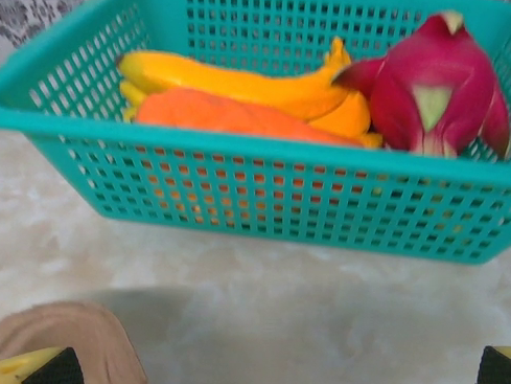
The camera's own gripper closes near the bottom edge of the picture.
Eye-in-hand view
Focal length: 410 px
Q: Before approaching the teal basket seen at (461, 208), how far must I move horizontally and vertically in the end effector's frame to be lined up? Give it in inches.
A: right: 3.9 in / down: 0.9 in
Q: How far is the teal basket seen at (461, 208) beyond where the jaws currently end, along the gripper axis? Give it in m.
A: around 0.131 m
